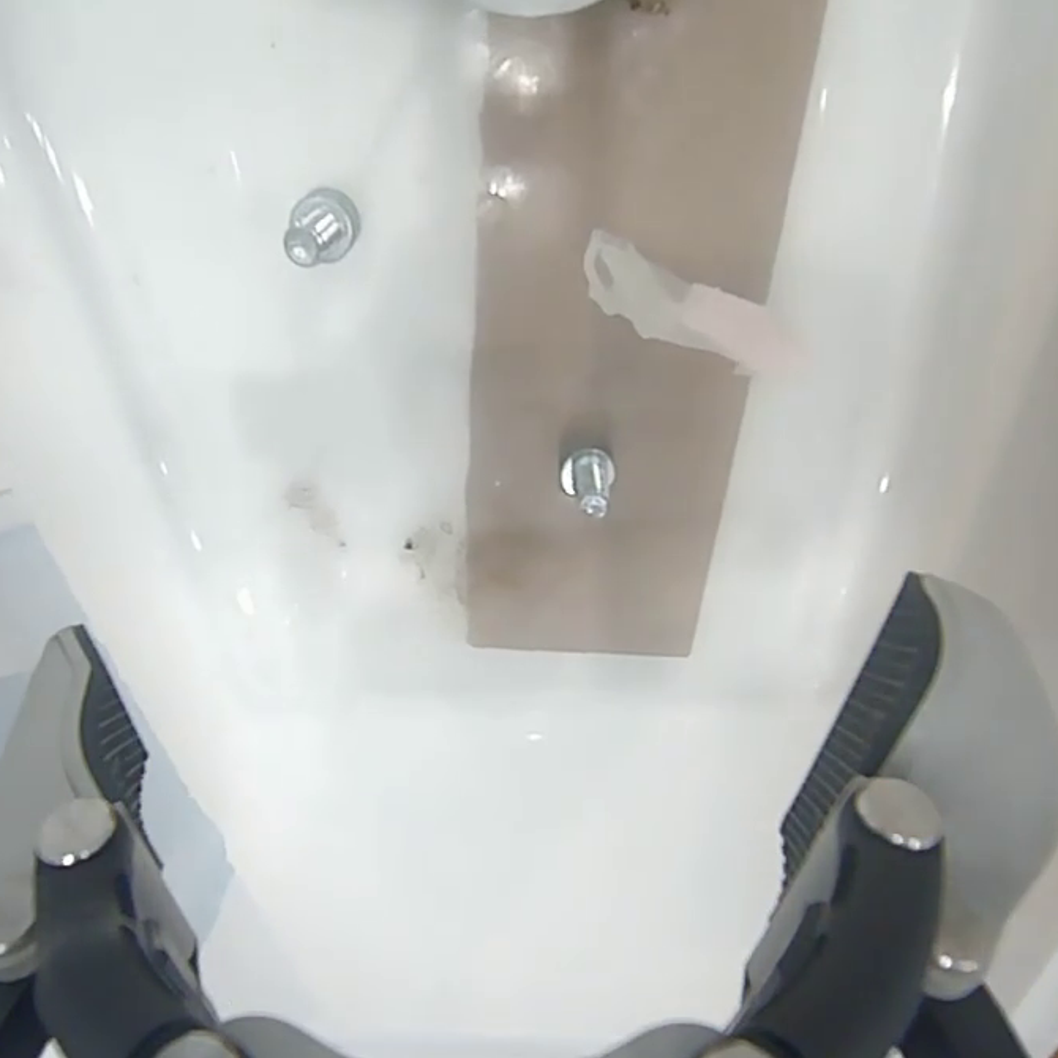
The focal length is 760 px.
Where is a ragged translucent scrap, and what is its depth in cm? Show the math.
Position in the image: (689, 322)
Edge pixels: (582, 264), (788, 362)
Size in the image = sqrt((788 - 582)^2 + (362 - 264)^2) = 228 px
Actual size ≈ 4.9 cm
Distance = focal length * actual size / size in the image = 760 * 4.9 / 228 = 16.3 cm
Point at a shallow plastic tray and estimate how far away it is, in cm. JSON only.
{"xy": [179, 256], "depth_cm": 15.4}
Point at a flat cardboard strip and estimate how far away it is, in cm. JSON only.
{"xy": [622, 98], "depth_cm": 13.5}
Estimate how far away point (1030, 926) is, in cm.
13.2
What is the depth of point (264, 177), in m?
0.14
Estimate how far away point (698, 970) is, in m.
0.32
